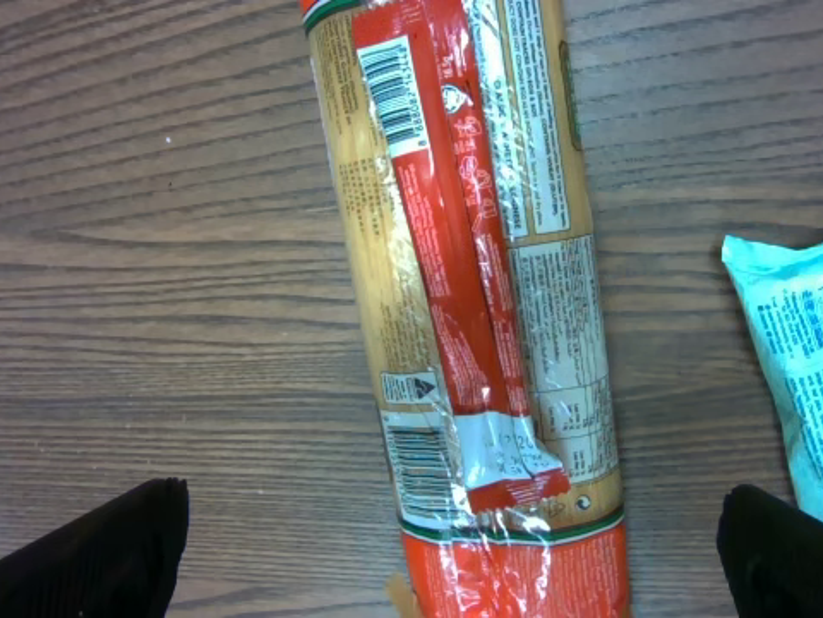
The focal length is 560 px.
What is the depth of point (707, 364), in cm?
20.3
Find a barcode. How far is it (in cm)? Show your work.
Pixel: (383, 59)
Endpoints: (381, 43), (414, 149)
Span in the image = √((414 − 381)² + (149 − 43)²) = 111 px
True span ≈ 3.2 cm
Distance from the camera = focal length × true span / span in the image = 560 × 3.2 / 111 = 16.1 cm
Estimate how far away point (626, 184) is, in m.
0.196
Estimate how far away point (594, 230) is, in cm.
20.0
